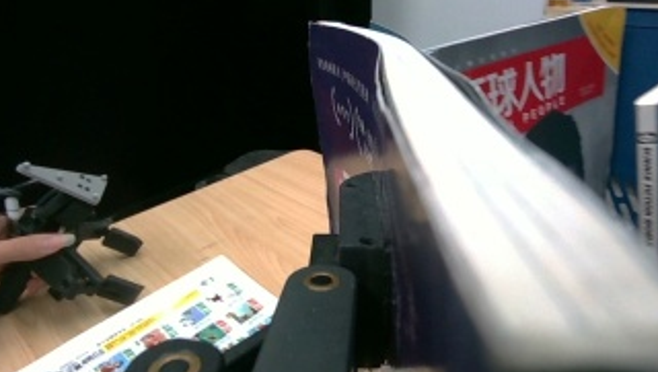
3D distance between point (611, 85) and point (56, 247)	51.2 centimetres.
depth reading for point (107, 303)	48.0 centimetres.
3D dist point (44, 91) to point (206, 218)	97.7 centimetres.
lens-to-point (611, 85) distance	33.2 centimetres.
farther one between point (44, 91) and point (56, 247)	Point (44, 91).
